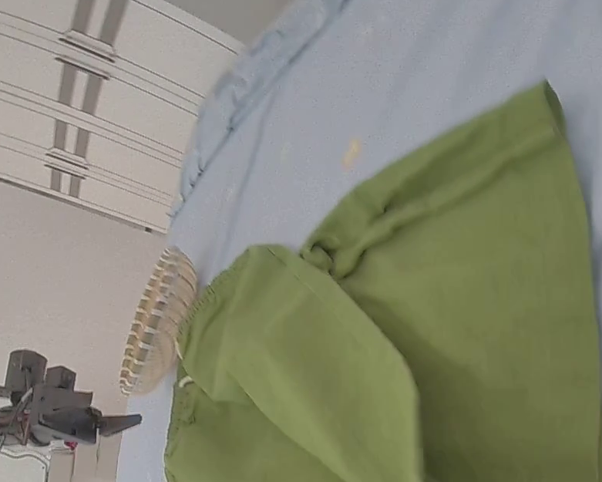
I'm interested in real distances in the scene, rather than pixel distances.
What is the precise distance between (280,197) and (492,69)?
1.029 feet

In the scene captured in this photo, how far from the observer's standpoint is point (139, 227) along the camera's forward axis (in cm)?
290.9

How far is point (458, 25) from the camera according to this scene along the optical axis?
338mm

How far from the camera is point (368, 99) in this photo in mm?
422

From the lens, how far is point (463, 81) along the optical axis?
288mm

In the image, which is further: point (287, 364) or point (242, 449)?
point (242, 449)

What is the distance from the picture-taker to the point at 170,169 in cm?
218.9

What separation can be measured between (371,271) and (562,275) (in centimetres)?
13.8

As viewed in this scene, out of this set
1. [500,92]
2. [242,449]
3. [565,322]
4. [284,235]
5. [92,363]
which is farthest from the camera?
[92,363]

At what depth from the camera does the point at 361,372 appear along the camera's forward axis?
0.20 m

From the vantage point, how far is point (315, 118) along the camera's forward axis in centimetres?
54.5

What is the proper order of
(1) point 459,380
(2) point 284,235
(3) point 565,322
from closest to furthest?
(3) point 565,322, (1) point 459,380, (2) point 284,235

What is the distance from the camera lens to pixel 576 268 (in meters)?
0.14

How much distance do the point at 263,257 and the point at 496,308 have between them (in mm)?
239

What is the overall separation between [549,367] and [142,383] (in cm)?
65.5

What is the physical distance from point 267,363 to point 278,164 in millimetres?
394

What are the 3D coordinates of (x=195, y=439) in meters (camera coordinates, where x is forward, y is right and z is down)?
(0.395, -0.121, 0.196)

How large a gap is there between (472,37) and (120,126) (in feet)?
6.34

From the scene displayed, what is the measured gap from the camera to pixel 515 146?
7.95 inches

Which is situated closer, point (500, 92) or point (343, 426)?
point (343, 426)

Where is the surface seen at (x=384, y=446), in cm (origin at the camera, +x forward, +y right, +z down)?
(16.6, 3.5, 9.4)

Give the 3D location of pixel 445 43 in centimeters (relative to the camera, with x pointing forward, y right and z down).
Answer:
(34.0, 11.4, -18.1)

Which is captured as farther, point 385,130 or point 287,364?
point 385,130
